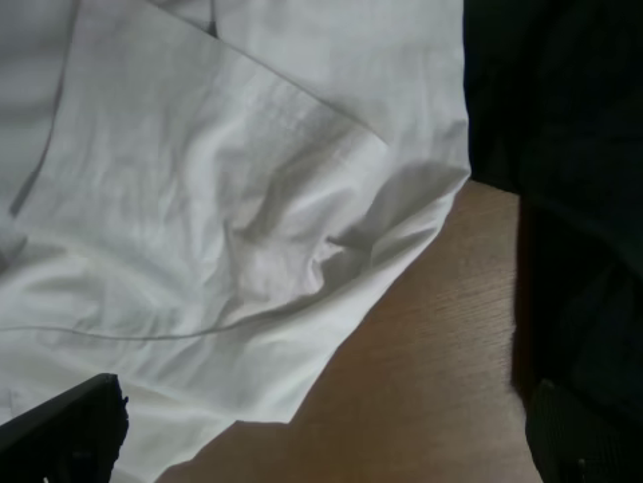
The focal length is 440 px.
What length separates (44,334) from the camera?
0.269 m

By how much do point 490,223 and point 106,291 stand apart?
0.230 metres

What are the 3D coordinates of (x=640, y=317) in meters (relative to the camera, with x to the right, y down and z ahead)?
(0.186, 0.044, 0.249)

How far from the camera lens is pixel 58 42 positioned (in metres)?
0.227

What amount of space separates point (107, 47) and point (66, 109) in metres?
0.041

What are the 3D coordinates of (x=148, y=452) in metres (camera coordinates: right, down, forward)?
(-0.116, 0.141, 0.290)

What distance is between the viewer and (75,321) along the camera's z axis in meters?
0.266

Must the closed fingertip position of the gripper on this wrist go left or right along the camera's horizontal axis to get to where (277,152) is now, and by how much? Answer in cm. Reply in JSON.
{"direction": "left", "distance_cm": 2.5}

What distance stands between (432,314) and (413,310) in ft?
0.039

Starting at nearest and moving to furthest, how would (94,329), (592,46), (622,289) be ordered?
(592,46), (622,289), (94,329)

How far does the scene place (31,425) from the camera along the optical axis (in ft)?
0.225

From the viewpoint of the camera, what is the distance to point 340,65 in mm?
228

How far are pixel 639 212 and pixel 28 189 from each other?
0.328m

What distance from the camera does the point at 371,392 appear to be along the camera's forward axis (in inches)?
10.89

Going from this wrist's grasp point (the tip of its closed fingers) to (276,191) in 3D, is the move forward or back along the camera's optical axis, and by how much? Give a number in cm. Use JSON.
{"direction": "forward", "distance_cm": 15.0}

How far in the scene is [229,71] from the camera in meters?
0.229

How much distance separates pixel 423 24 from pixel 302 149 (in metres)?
0.088

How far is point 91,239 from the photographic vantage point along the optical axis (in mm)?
253

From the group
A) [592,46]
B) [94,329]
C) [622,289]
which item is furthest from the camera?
[94,329]

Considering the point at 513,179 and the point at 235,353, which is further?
the point at 235,353

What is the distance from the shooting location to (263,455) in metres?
0.290

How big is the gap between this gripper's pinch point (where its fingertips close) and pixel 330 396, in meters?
0.194

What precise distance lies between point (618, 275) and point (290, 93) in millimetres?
204

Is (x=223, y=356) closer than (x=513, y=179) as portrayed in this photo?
No

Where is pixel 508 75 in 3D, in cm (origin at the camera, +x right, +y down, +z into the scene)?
(9.6, -8.5, 22.0)

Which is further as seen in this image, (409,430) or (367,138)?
(409,430)

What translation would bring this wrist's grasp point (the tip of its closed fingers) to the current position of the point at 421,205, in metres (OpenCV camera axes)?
(0.056, -0.055, 0.151)
